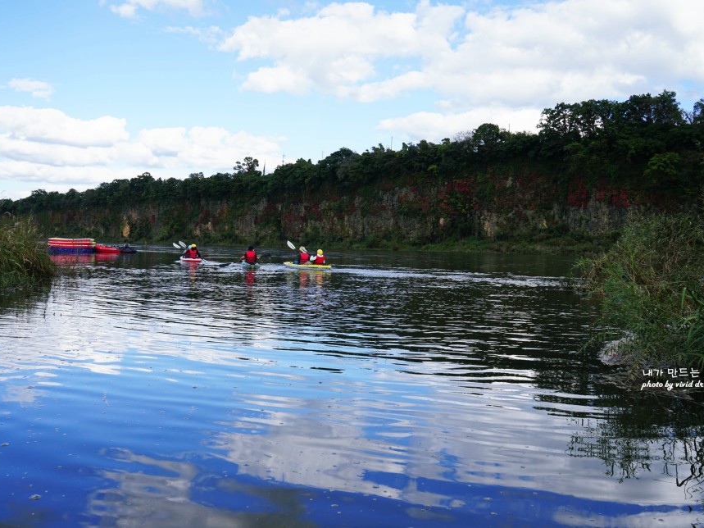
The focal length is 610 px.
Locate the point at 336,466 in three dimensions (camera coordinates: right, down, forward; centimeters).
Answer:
(-15, 191, 573)

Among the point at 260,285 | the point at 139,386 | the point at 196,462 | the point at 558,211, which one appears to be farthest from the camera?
the point at 558,211

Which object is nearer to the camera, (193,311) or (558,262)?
(193,311)

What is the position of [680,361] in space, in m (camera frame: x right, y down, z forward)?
(4.88, 1.44, 9.10)

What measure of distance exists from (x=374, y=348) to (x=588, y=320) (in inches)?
277

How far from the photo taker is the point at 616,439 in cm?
674

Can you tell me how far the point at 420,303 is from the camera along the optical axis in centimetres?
2050

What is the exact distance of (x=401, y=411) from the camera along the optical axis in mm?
7617

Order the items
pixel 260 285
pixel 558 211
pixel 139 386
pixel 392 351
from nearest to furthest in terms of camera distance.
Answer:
pixel 139 386, pixel 392 351, pixel 260 285, pixel 558 211

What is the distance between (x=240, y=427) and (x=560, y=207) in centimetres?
7425

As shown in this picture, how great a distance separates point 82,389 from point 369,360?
4821mm

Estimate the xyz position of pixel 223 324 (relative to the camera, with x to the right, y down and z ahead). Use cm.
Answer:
(-317, 149, 1496)

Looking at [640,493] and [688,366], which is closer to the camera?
[640,493]

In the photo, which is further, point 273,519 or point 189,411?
point 189,411

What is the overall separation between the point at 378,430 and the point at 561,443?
1.97 metres

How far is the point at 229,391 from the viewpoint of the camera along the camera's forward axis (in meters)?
8.36

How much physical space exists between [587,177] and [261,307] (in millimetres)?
64517

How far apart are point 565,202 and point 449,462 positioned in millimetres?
74425

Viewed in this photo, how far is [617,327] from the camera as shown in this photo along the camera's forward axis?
1221 centimetres

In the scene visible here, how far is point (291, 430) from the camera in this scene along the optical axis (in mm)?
6778

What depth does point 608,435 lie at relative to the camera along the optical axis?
6.85m

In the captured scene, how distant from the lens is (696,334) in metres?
8.57

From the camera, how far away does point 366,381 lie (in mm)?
9253
